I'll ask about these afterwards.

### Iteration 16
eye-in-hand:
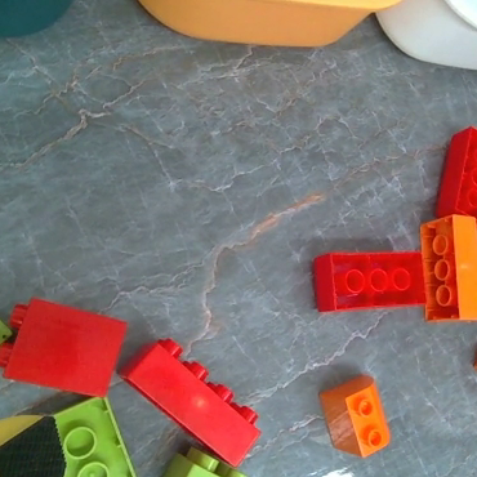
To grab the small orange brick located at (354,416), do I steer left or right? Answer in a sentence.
To center on the small orange brick located at (354,416), the arm must translate right.
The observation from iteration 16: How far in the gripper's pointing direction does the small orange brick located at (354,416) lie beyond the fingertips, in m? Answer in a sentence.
Along the gripper's pointing direction, the small orange brick located at (354,416) lies ahead of the fingertips by 0.127 m.

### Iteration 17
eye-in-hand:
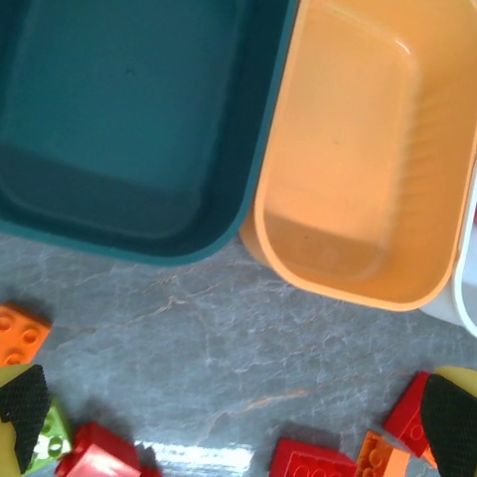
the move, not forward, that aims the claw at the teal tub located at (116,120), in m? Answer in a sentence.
To center the teal tub located at (116,120) on the tool axis, the gripper moves 0.081 m to the left and 0.030 m up.
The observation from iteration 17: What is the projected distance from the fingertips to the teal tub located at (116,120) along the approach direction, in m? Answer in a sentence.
Projected onto the approach axis, the distance from the fingertips to the teal tub located at (116,120) comes to 0.200 m.
